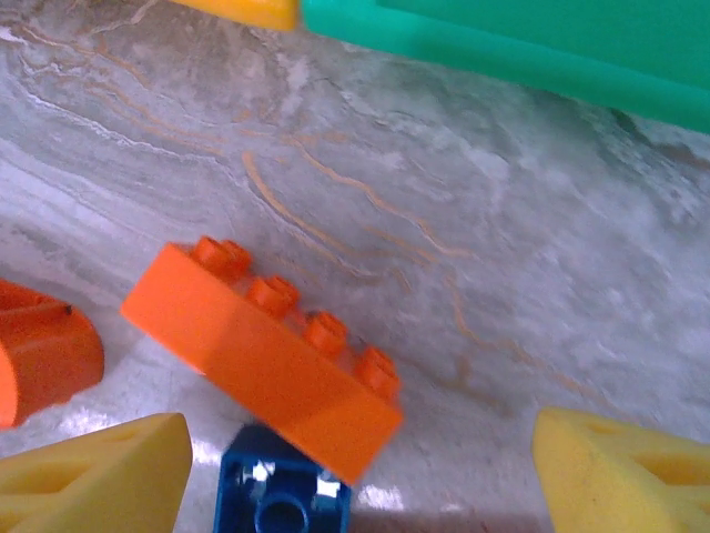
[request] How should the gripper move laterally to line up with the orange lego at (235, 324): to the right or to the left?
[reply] left
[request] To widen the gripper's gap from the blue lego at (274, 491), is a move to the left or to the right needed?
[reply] right
